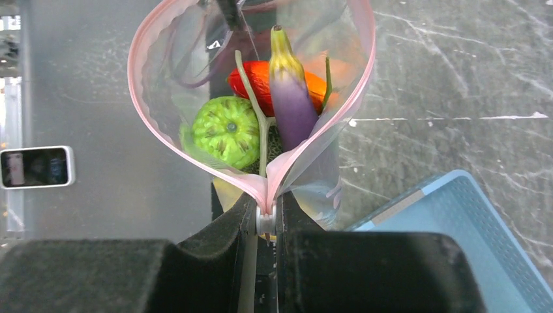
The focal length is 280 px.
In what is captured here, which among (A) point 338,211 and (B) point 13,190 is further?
(B) point 13,190

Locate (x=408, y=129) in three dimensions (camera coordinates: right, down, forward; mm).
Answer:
(210, -43, 467)

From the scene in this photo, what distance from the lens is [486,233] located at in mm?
429

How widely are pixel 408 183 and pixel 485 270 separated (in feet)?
0.603

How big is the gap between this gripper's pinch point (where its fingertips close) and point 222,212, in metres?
0.378

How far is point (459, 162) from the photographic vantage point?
459 mm

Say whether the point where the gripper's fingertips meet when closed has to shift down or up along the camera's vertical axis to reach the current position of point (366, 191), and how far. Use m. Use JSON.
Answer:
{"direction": "down", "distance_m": 0.042}

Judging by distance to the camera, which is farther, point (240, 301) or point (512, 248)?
point (512, 248)

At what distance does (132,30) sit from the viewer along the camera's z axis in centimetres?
51.6

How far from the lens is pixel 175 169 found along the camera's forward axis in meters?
0.512

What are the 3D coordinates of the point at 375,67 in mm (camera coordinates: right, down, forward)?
(159, -149, 479)

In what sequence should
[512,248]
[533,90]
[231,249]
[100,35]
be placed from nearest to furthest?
[231,249] < [512,248] < [533,90] < [100,35]

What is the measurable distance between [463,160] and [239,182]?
0.457 m

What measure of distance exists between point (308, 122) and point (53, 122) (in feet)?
1.819

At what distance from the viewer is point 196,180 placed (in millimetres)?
507

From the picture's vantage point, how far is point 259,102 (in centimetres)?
26.7

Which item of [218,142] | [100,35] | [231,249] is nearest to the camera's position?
[231,249]

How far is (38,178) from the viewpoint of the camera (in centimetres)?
53.8

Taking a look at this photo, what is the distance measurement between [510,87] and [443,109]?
0.352 feet

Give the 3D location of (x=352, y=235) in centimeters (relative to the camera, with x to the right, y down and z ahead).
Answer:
(0.8, 0.9, 3.3)

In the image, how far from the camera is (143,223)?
52.2 centimetres

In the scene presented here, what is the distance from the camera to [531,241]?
44.8 centimetres

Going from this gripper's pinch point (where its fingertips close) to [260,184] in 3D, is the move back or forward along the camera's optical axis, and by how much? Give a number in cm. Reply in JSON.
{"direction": "back", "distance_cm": 2.1}

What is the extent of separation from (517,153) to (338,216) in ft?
0.990

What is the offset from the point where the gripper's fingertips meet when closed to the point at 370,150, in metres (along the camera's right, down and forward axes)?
(0.154, -0.026, 0.325)

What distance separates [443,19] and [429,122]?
170mm

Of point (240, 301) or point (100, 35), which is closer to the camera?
point (240, 301)
